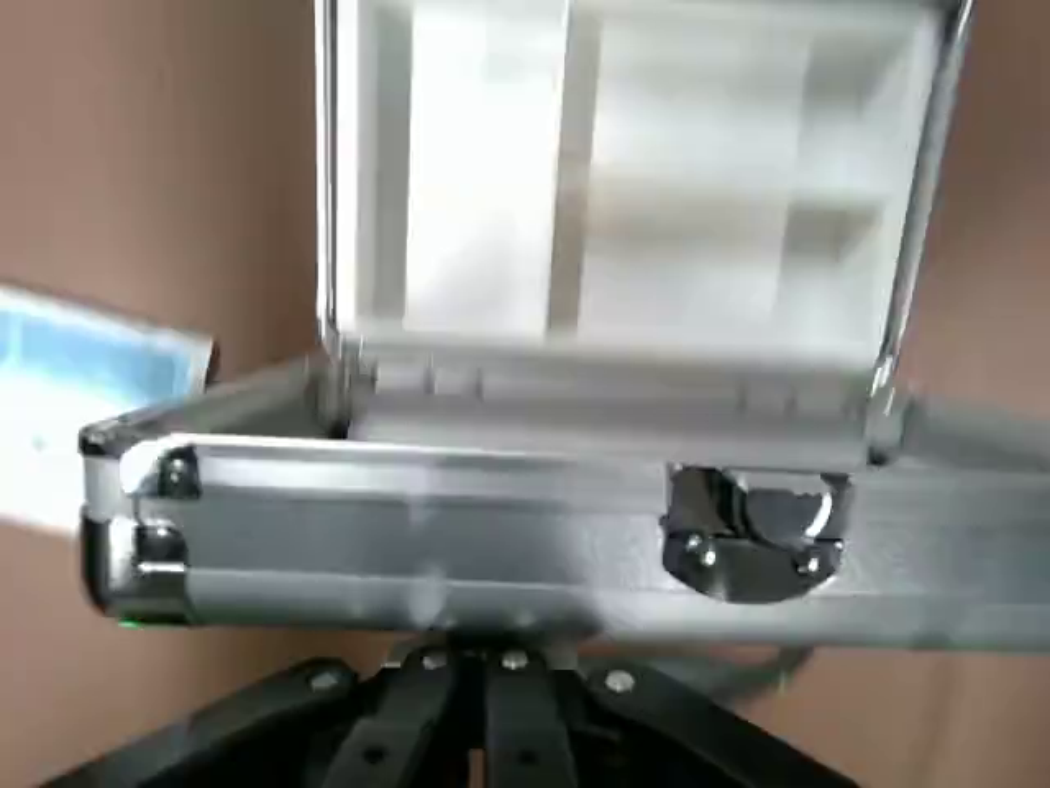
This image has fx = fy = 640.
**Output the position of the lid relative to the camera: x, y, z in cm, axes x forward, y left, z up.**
(27.1, -4.3, 9.5)

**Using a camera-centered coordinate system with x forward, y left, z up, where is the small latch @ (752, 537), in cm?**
(10.1, -3.6, -2.2)

